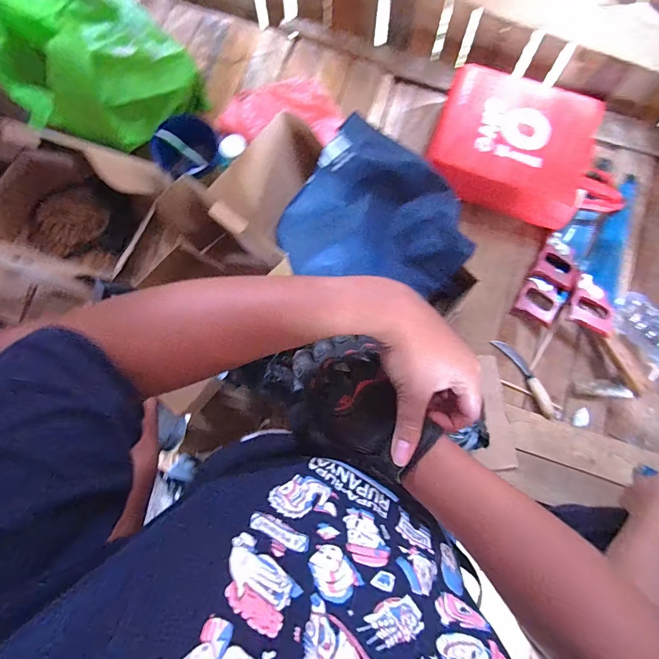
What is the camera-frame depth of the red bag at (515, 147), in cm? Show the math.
Edge pixels: (440, 116), (590, 169)
Physical size across the view ≈ 38.4 cm
Apparent size = √((590 - 440)² + (169 - 116)²) = 159 px
Focal length ≈ 370 px
Depth = focal length · physical size / apparent size = 370 · 38.4 / 159 = 89.4 cm
